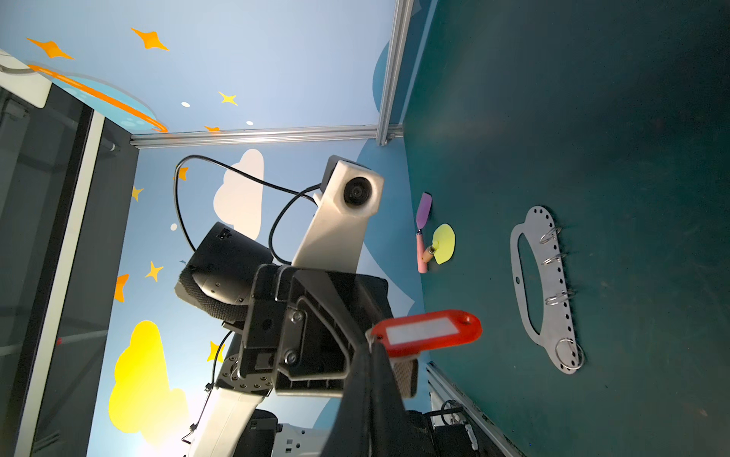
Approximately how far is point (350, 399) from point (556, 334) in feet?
0.910

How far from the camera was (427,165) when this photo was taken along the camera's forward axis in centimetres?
65.8

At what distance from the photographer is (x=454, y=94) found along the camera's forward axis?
0.471 metres

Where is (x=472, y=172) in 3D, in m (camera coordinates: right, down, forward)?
(0.170, -0.056, 0.418)

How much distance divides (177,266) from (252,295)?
0.821m

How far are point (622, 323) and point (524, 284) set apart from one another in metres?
0.110

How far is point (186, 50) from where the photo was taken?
0.622 metres

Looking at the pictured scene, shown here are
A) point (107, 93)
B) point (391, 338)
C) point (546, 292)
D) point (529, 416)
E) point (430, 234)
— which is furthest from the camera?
point (107, 93)

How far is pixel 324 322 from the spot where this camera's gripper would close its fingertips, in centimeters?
5.6

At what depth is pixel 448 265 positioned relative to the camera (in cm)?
54.0

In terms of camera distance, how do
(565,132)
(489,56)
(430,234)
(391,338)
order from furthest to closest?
(430,234)
(489,56)
(565,132)
(391,338)

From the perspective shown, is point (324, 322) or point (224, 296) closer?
point (324, 322)

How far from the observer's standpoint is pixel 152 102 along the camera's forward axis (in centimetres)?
77.5

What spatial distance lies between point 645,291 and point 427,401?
0.735 m

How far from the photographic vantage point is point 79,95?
0.735 m

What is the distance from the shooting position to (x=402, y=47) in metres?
0.566

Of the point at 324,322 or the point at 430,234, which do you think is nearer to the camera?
the point at 324,322

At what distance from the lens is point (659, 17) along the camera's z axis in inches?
6.31

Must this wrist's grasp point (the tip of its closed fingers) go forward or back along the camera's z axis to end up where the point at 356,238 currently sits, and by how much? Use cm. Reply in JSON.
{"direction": "forward", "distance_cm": 9.2}

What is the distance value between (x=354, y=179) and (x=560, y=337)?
0.249 meters

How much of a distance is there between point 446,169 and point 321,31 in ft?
1.360

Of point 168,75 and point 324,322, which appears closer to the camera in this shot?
point 324,322

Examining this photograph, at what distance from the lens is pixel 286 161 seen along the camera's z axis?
919 mm

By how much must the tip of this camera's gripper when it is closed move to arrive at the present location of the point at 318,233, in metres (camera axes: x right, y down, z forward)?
(-0.033, -0.035, 0.083)

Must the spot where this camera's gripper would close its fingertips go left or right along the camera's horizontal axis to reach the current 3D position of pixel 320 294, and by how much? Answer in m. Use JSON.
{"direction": "left", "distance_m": 0.026}

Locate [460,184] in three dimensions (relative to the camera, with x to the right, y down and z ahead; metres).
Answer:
(0.168, -0.042, 0.466)

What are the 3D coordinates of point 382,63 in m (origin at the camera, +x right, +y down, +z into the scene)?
(0.041, -0.364, 0.689)
